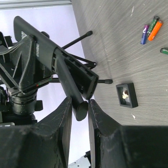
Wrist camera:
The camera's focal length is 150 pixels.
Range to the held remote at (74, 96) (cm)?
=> 14.2 centimeters
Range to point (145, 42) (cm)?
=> 34.5 centimeters
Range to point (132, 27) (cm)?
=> 37.6 centimeters
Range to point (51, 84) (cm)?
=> 79.0 centimeters
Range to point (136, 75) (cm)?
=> 40.3 centimeters
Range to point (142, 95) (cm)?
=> 39.8 centimeters
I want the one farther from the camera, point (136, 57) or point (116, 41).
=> Point (116, 41)
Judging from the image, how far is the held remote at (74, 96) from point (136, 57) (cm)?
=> 29.9 centimeters
